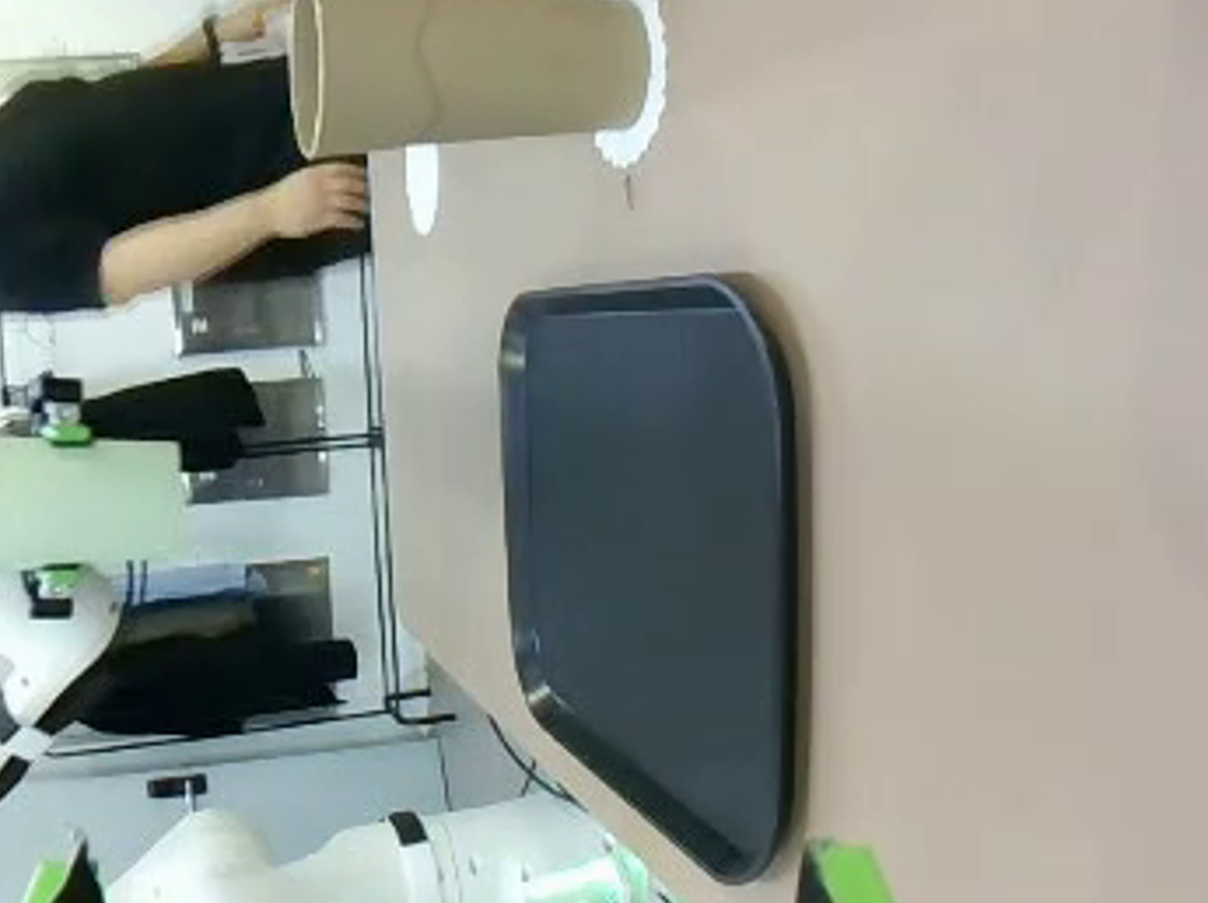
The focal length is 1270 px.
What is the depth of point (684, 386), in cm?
55.9
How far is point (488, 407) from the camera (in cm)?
86.7
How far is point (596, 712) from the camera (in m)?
0.71
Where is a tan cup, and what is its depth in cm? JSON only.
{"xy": [400, 61], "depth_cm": 52.9}
